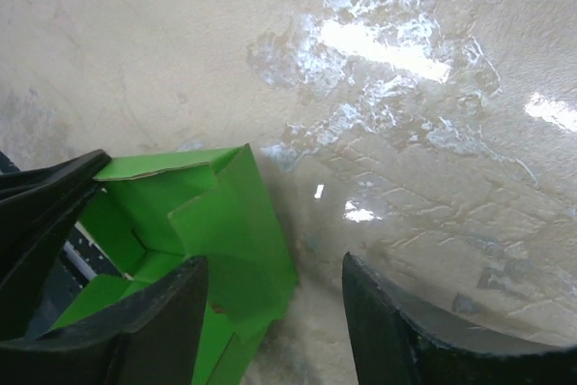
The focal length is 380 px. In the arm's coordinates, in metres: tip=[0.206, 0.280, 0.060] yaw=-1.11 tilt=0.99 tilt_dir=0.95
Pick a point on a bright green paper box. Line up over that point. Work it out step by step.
Bright green paper box: pixel (158, 224)
Going straight down, the gripper lands at: (331, 249)
Gap right in the picture: about -0.118 m
Gap up in the picture: about 0.007 m
Picture right, in the arm's axes = (cos(yaw), sin(yaw)) = (cos(-1.11), sin(-1.11)) = (0.445, -0.896)
Picture up, in the arm's axes = (-sin(yaw), cos(yaw)) = (0.896, 0.445)
Move = gap right * picture right + gap up * picture up = -0.118 * (0.445, -0.896) + 0.007 * (0.896, 0.445) = (-0.046, 0.109) m
New position = tip + move = (0.206, 0.280) + (-0.046, 0.109) = (0.160, 0.389) m
Length of the move = sqrt((-0.046)^2 + 0.109^2) = 0.118 m
Lined up to begin with (within 0.02 m)? 0.118 >= 0.02, so no
